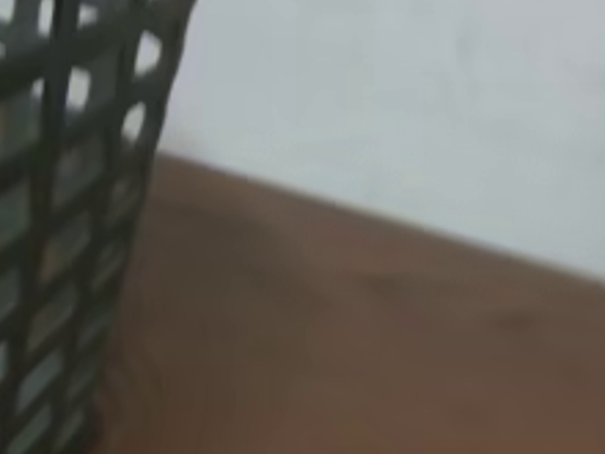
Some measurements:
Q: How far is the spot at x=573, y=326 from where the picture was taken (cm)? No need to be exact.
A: 54
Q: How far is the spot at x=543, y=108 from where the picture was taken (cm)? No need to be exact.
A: 56
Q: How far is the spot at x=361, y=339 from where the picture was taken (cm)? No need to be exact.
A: 49
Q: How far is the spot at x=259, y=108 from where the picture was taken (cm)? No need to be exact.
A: 61
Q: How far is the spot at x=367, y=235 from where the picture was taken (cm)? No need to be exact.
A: 60
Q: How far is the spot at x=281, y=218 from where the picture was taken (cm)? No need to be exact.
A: 60
